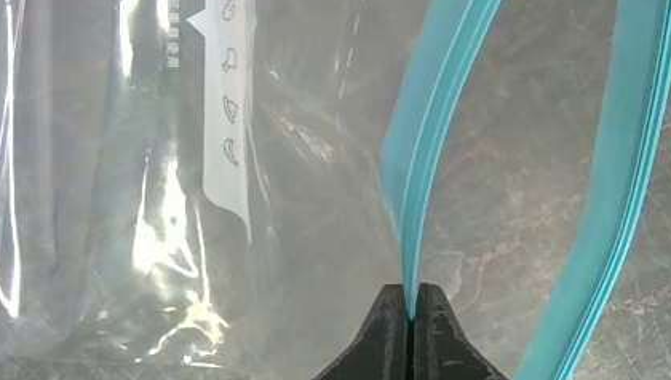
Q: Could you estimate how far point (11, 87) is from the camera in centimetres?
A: 27.3
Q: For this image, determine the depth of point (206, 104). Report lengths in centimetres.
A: 27.2
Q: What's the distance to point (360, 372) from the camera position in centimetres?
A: 9.7
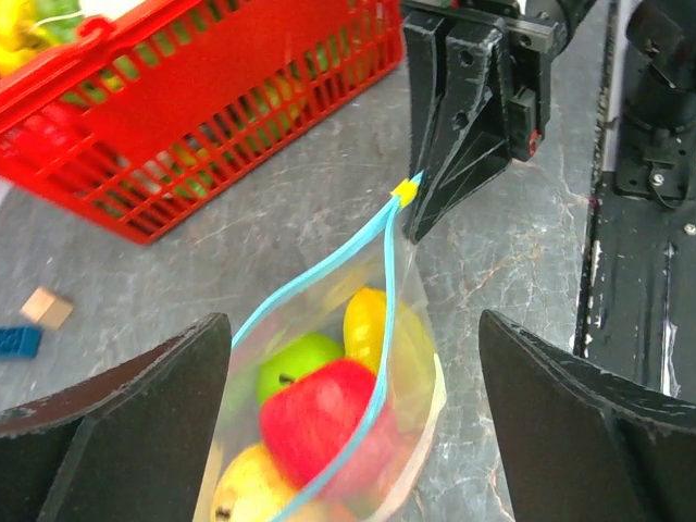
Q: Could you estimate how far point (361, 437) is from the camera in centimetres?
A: 19.9
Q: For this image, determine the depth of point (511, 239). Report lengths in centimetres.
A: 44.8
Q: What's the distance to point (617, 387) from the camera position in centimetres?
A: 8.7
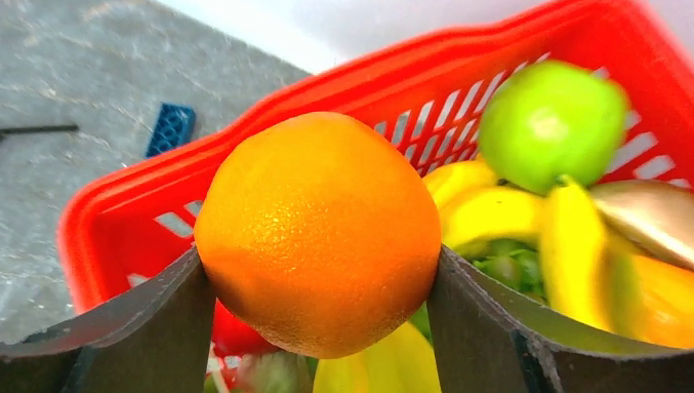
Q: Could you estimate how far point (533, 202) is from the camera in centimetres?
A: 26.1
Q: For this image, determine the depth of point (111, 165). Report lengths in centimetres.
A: 44.7
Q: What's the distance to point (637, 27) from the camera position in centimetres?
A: 24.1
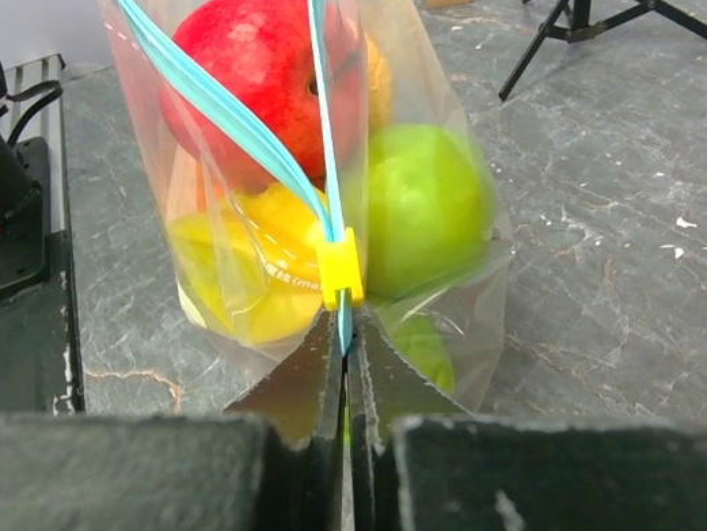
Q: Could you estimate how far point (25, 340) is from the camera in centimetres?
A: 36.0
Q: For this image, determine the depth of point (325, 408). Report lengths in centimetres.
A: 8.2
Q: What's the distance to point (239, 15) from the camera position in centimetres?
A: 19.3
